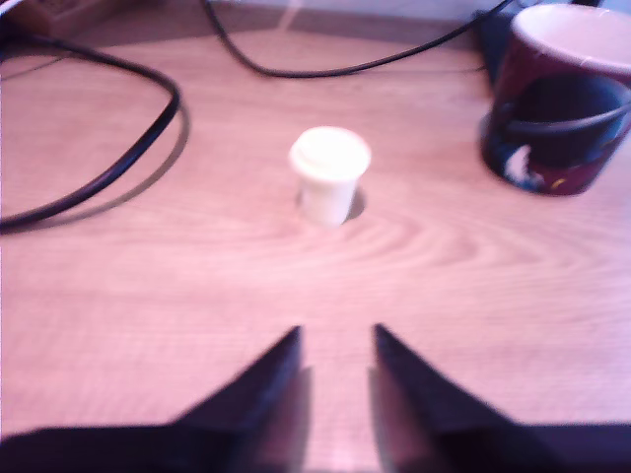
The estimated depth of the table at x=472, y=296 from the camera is 20.5 cm.
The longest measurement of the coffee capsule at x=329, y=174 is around 4.9 cm.
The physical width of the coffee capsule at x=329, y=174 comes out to 3.2 cm.
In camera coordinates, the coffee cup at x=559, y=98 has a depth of 22.2 cm.
